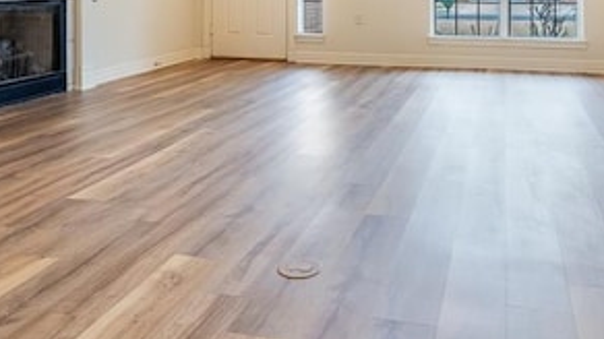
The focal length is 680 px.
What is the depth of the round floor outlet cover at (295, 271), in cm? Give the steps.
Edge pixels: (276, 271), (319, 271)
Actual span ≈ 13.1 cm
Span in pixels = 319 − 276 = 43 px
Depth = focal length × actual span / span in pixels = 680 × 13.1 / 43 = 207.2 cm
